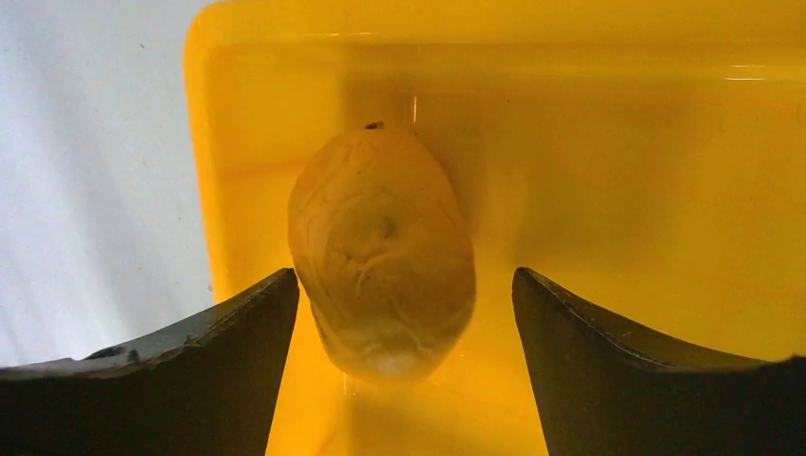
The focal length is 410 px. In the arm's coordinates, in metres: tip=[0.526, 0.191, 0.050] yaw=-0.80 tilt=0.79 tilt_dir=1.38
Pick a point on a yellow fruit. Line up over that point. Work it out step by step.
Yellow fruit: at (378, 237)
Going straight down, the gripper lands at: (404, 276)
Error right in the picture ≈ 0.007 m, ignoring height (the point only appears left of the landing spot because of the viewpoint)
Error up in the picture ≈ 0.023 m
Picture right, in the arm's axes = (cos(yaw), sin(yaw)) = (cos(-0.80), sin(-0.80)) = (0.697, -0.717)
Picture up, in the arm's axes = (-sin(yaw), cos(yaw)) = (0.717, 0.697)
Move = error right × picture right + error up × picture up = 0.007 × (0.697, -0.717) + 0.023 × (0.717, 0.697) = (0.021, 0.011) m
Target = tip + move = (0.526, 0.191) + (0.021, 0.011) = (0.547, 0.202) m
Distance to move = √(0.021² + 0.011²) = 0.024 m
Already lined up (within 0.02 m)? 0.024 ≥ 0.02, so no
